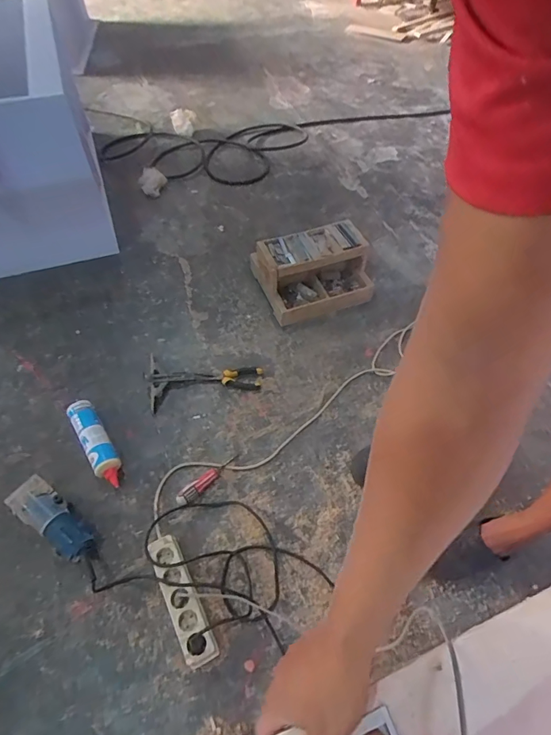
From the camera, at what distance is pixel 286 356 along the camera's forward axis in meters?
1.320

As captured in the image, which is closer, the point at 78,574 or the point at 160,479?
the point at 78,574

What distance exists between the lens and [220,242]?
167.3 centimetres

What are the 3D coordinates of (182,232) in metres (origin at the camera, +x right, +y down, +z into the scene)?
(-0.384, -0.557, 1.738)

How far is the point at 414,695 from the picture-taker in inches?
15.04

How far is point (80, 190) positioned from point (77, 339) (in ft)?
1.596

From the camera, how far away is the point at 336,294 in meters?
1.427

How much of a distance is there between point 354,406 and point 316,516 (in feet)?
1.132

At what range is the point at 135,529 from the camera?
1010 millimetres

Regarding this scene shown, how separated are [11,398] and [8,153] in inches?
27.16

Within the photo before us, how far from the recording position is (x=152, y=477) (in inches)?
42.88

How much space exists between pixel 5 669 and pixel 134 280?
1.156 meters

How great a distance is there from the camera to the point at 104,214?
1523 mm

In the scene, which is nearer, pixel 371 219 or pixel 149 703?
pixel 149 703

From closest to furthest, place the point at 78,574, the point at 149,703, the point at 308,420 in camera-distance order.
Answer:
the point at 149,703
the point at 78,574
the point at 308,420

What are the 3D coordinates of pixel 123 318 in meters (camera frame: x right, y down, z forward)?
(-0.513, -0.165, 1.432)

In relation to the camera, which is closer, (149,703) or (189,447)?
(149,703)

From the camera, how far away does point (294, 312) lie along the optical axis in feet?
4.447

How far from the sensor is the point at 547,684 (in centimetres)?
39.3

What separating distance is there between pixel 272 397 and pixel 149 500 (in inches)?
16.99

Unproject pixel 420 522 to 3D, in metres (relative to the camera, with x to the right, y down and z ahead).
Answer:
(0.104, 0.111, 0.303)

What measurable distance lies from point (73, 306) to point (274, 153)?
125.7 cm

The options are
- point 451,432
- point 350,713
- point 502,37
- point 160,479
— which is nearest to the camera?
point 502,37
